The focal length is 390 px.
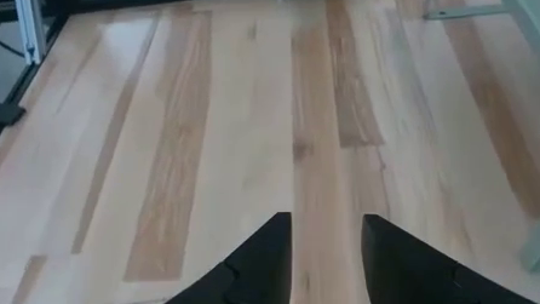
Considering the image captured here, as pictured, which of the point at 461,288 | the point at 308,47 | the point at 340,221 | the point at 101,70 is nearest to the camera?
the point at 461,288

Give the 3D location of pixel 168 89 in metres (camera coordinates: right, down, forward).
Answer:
(-0.110, -0.069, 0.444)

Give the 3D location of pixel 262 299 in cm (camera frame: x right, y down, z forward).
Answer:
(-0.1, 2.3, 6.1)

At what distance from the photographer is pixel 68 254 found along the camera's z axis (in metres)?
0.330

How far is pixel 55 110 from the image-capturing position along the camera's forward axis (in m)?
0.453

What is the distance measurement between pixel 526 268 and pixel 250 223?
8.01 inches

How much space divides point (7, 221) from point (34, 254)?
5.3 centimetres

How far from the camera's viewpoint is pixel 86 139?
414mm

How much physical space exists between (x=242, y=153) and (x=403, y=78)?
0.181 metres

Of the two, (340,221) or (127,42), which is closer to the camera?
(340,221)

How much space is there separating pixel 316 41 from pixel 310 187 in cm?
20.1

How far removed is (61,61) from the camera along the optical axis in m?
0.512

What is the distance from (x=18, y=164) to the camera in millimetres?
407

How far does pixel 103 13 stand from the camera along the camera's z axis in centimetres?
57.1

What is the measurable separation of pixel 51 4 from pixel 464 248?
1.957 ft

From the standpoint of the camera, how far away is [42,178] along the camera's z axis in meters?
0.390

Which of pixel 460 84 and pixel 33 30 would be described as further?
pixel 33 30

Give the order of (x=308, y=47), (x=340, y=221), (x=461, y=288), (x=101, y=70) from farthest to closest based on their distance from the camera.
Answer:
(x=101, y=70), (x=308, y=47), (x=340, y=221), (x=461, y=288)

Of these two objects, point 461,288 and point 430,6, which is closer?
point 461,288

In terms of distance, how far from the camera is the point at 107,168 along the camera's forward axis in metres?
0.384

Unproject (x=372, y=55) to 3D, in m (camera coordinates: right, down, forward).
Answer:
(0.112, -0.105, 0.424)

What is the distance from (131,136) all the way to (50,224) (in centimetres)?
10.9

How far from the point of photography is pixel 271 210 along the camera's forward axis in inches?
12.73
